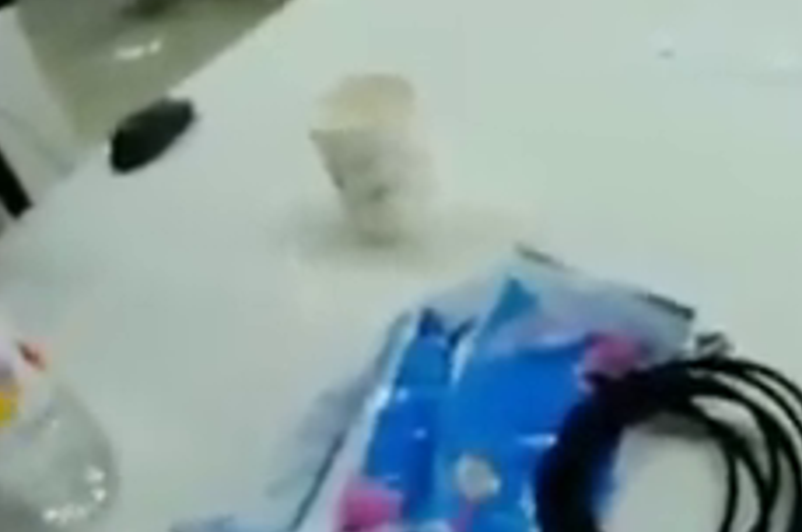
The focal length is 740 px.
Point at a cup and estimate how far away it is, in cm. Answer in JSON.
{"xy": [372, 148], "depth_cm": 39.6}
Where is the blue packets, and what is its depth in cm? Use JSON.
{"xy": [443, 449], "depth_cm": 25.9}
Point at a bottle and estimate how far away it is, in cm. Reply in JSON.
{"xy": [33, 442], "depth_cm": 29.3}
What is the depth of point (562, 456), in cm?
25.0
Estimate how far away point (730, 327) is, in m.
0.296
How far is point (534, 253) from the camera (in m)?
0.349
